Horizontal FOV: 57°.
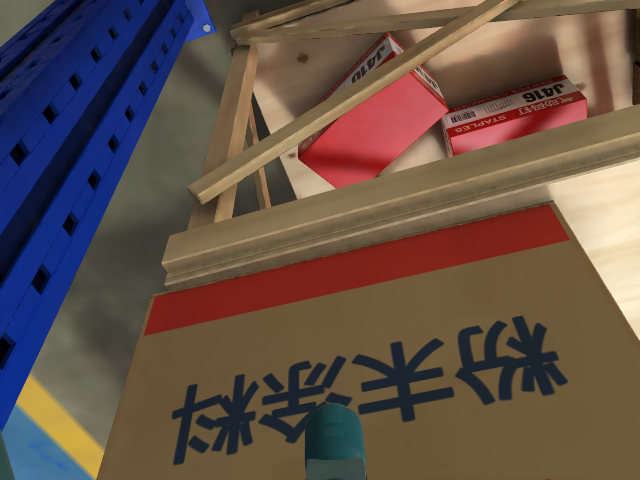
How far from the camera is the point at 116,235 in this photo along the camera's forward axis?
1.38m

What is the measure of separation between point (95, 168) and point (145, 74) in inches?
9.49

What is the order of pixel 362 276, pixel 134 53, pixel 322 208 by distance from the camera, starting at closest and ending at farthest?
1. pixel 362 276
2. pixel 322 208
3. pixel 134 53

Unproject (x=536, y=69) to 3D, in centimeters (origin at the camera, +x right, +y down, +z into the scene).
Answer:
(37.0, -29.1, 99.6)

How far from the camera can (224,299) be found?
455 mm

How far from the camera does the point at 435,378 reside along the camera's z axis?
34.4 centimetres

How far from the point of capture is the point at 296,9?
0.94m

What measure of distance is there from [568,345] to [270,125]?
2.607 ft

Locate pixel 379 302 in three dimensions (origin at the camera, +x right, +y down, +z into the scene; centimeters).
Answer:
(4.1, 4.3, 40.5)

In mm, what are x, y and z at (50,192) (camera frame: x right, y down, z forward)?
(-245, -43, 531)

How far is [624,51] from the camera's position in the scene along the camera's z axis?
3.216ft

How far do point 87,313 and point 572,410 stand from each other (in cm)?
143.5

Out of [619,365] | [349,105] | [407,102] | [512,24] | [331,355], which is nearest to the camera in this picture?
[619,365]

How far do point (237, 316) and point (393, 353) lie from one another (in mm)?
128

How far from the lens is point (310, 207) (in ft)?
1.58

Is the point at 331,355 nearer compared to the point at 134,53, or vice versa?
the point at 331,355

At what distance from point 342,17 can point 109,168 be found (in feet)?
1.63

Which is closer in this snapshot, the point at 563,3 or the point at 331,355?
the point at 331,355

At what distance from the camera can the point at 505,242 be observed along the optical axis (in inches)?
16.40

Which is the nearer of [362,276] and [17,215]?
[362,276]

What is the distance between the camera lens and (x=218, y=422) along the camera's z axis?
36.4cm

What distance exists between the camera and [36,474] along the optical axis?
1986mm

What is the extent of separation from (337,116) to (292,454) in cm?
36.0
